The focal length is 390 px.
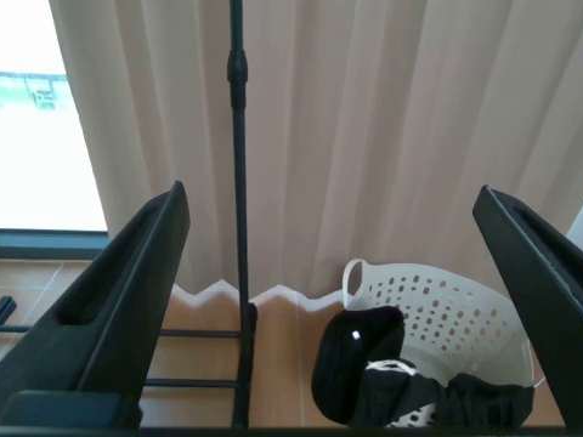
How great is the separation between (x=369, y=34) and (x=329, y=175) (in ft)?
1.165

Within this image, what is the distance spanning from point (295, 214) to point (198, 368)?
1.709 feet

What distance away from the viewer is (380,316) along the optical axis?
781 millimetres

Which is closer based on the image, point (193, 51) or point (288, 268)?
point (193, 51)

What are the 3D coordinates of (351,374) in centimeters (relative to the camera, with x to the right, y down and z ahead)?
(11.5, 29.6, 74.1)

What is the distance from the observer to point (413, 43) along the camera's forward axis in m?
0.867

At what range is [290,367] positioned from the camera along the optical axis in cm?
113.8

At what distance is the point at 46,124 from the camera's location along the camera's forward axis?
1246 mm

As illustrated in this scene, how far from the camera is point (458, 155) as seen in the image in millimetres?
1042

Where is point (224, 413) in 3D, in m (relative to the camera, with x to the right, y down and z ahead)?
(-0.172, 0.504, 1.018)

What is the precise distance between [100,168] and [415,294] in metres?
0.902

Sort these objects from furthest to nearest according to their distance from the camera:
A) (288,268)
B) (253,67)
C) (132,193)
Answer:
(288,268), (132,193), (253,67)

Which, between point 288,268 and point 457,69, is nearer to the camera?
point 457,69

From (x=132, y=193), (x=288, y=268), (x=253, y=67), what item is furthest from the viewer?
(x=288, y=268)

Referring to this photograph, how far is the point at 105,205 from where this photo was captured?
3.558ft

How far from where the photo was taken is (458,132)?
3.283ft

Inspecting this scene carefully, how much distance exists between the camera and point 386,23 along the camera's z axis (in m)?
0.862

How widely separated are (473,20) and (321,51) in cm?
33.7

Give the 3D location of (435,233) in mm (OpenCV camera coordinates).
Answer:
(448, 47, 1206)

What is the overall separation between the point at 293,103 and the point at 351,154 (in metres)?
0.201

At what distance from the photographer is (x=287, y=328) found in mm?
1255

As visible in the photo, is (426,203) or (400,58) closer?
(400,58)

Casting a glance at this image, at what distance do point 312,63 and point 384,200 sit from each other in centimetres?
42.0
